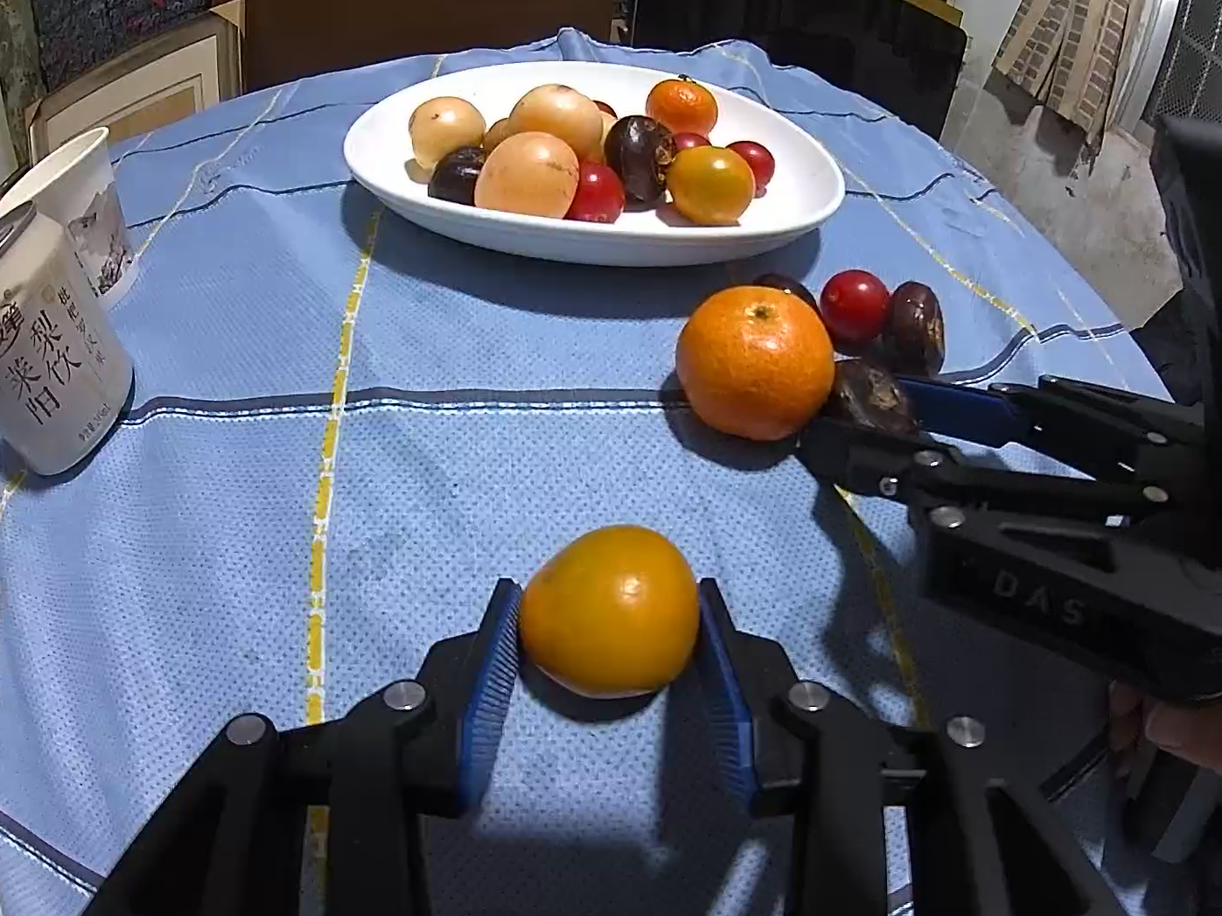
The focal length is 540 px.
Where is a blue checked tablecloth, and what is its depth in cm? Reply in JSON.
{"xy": [438, 456], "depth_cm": 14.9}
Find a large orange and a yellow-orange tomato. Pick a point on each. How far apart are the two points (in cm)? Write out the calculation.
Large orange: pixel (755, 364), depth ≈ 13.7 cm
Yellow-orange tomato: pixel (611, 611), depth ≈ 9.6 cm
Difference in the image plane ≈ 6.6 cm
Depth difference = 13.7 - 9.6 = 4.1 cm
Distance = √(difference in the image plane² + depth difference²) = √(6.6² + 4.1²) = 7.8 cm
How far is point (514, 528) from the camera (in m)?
0.140
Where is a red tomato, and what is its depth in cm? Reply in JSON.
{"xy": [854, 304], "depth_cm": 18.6}
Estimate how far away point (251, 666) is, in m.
0.108
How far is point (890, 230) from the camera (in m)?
0.278
